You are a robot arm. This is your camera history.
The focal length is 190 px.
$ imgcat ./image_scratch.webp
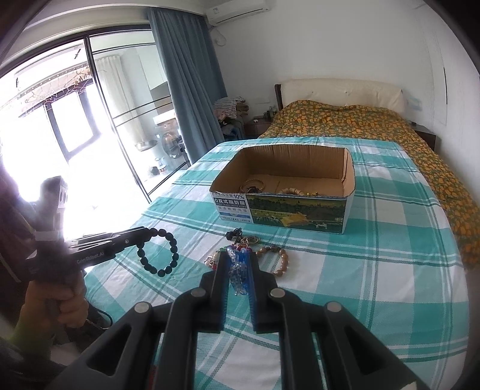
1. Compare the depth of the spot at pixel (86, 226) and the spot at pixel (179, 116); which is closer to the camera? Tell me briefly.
the spot at pixel (179, 116)
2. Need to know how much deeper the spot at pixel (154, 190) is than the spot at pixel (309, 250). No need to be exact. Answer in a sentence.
The spot at pixel (154, 190) sits 160 centimetres further back.
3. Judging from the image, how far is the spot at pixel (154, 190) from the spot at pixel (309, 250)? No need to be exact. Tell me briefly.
roughly 192 centimetres
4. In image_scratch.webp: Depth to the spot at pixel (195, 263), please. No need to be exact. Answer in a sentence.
I'd estimate 35 centimetres.
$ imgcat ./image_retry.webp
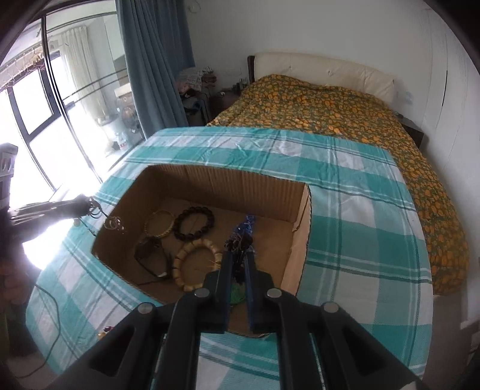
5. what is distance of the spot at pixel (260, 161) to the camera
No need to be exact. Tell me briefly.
Maybe 44 centimetres.
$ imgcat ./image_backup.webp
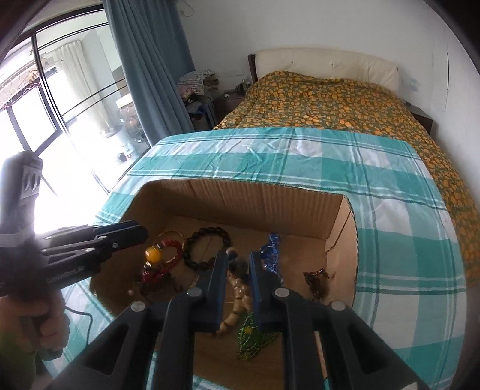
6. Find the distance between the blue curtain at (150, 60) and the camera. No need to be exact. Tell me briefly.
About 114 centimetres from the camera.
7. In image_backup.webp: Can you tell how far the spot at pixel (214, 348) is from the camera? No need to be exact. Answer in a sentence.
I'd say 17 centimetres.
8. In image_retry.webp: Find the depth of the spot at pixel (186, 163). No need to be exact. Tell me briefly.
About 47 centimetres.
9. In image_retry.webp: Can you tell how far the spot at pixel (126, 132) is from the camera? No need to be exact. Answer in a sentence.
The camera is 221 centimetres from the spot at pixel (126, 132).
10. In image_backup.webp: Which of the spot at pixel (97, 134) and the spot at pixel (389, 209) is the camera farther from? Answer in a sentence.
The farther one is the spot at pixel (97, 134).
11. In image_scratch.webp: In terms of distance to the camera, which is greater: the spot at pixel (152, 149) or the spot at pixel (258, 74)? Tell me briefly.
Looks like the spot at pixel (152, 149).
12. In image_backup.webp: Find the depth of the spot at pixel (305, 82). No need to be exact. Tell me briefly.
Estimated at 141 centimetres.
